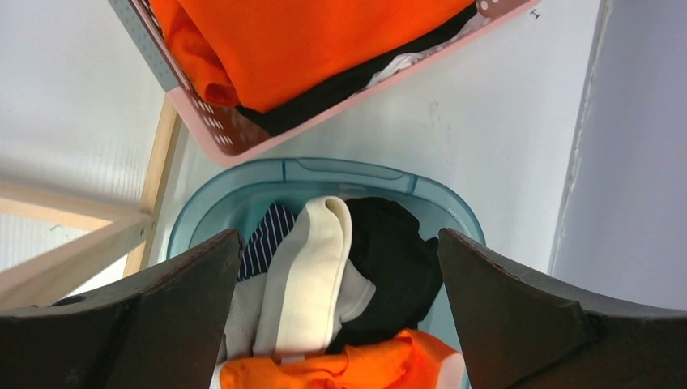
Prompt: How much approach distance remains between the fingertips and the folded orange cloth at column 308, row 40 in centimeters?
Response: 15.8

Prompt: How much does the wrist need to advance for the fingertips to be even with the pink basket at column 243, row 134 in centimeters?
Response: 14.3

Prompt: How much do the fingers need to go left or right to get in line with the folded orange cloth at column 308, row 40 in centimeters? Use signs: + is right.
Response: -2.2

